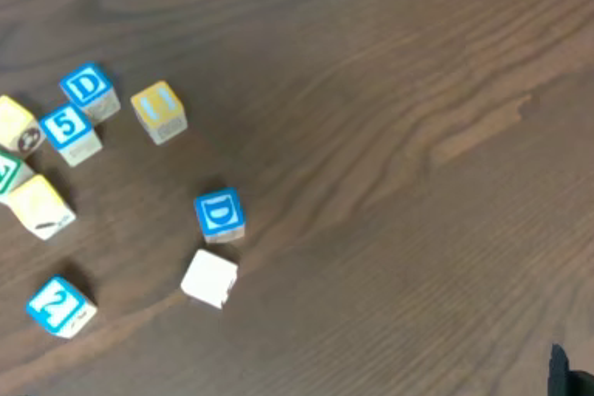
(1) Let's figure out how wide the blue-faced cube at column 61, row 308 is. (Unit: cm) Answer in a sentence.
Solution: Width-wise, the blue-faced cube at column 61, row 308 comes in at 3.9cm.
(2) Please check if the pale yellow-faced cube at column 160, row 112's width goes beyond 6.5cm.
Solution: nope
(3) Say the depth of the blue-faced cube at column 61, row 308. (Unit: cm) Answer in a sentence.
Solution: In camera coordinates, the blue-faced cube at column 61, row 308 has a depth of 34.3cm.
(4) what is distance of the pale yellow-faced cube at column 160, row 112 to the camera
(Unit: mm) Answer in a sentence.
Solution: The distance from the camera to the pale yellow-faced cube at column 160, row 112 is 391mm.
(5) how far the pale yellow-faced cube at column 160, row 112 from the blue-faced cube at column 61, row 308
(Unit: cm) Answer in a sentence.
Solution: Measured in 3D, the distance from the pale yellow-faced cube at column 160, row 112 to the blue-faced cube at column 61, row 308 is 16.5cm.
